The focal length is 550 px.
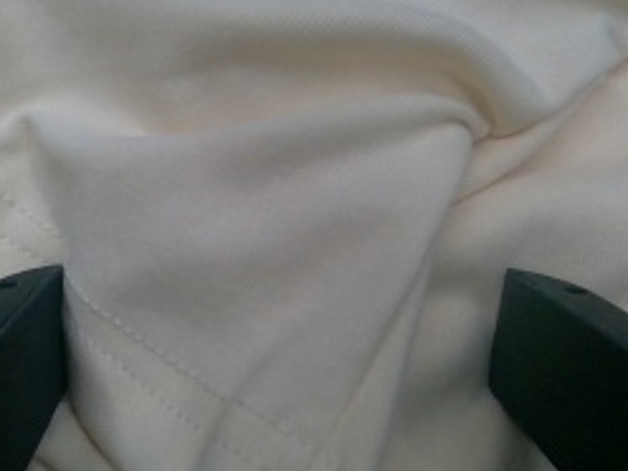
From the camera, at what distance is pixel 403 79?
114 mm

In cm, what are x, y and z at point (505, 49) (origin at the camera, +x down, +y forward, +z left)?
(-3.6, 11.6, -3.7)

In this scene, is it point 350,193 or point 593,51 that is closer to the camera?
point 350,193

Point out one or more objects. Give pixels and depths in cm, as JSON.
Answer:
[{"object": "cloth", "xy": [259, 206], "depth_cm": 9.7}]

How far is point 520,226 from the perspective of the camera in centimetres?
10.8

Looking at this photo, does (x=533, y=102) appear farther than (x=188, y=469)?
Yes

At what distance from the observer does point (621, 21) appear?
0.127 meters

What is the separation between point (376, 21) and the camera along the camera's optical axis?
109mm

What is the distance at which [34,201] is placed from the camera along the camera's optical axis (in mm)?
93

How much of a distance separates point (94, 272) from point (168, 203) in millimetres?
17

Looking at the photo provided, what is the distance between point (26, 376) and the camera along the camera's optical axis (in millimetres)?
71

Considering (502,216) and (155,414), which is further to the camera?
(502,216)

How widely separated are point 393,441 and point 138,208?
59mm

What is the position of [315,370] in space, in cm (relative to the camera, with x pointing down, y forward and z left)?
(2.2, 9.2, 0.0)

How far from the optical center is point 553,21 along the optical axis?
0.123 metres

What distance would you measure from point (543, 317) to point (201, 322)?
52 mm

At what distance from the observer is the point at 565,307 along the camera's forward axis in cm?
8.2

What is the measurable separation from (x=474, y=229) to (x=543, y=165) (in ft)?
0.070
